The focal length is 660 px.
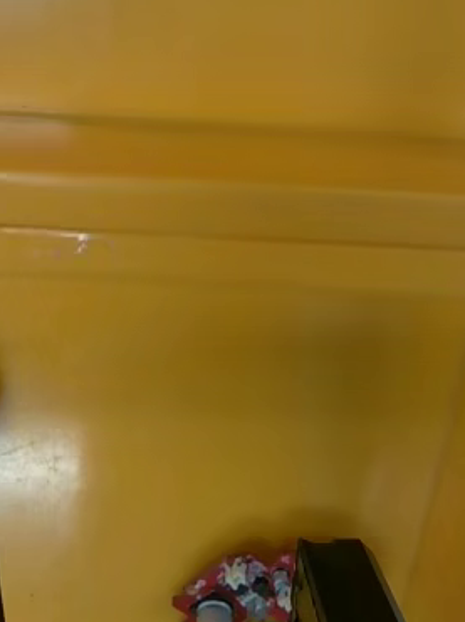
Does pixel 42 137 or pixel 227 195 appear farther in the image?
pixel 42 137

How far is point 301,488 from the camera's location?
301 millimetres

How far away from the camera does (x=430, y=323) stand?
0.274 metres

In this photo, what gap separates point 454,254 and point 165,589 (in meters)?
0.212

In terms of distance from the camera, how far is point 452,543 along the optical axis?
0.979ft

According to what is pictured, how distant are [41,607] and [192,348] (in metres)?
0.150

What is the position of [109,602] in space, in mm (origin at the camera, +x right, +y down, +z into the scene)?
(-57, 135, 314)

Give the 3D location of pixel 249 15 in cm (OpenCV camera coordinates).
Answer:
(0.6, -9.8, 21.4)

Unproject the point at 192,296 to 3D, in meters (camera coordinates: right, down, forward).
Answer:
(-0.016, -0.006, 0.254)

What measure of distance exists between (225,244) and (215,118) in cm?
6.9

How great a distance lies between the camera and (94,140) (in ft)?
0.656

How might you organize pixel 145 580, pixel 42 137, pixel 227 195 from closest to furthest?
pixel 227 195
pixel 42 137
pixel 145 580

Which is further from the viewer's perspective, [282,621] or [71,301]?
[282,621]

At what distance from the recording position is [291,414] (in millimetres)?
283

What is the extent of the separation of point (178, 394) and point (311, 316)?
0.202ft

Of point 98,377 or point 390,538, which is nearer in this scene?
point 98,377

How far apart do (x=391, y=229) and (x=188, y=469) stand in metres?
0.151

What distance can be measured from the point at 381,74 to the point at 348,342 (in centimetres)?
10.3

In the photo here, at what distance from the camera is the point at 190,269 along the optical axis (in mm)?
179

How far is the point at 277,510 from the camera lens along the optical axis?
0.997 ft

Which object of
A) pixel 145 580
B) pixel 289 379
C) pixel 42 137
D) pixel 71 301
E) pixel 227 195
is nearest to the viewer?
pixel 227 195

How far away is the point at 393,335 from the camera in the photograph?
0.899 feet

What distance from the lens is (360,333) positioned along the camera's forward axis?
271 millimetres
